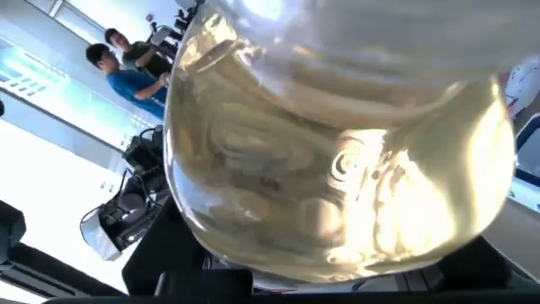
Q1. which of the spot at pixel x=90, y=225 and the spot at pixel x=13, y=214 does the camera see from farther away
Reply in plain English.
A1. Looks like the spot at pixel x=90, y=225.

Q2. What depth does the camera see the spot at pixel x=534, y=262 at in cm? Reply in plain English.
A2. Looks like 34.6 centimetres.

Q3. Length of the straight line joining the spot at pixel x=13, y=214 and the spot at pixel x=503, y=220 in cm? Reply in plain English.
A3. I get 65.2 centimetres.

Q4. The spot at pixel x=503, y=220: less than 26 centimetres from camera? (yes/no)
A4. No.

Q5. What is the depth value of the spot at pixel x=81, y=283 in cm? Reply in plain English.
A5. I'd say 38.1 centimetres.

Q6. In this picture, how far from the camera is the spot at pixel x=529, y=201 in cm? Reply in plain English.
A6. It's roughly 34.4 centimetres from the lens.

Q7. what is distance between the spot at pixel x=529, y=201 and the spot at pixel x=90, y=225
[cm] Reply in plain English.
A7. Around 91.7 centimetres.

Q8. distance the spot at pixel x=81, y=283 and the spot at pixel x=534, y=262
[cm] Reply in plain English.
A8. Best guess: 60.0 centimetres.

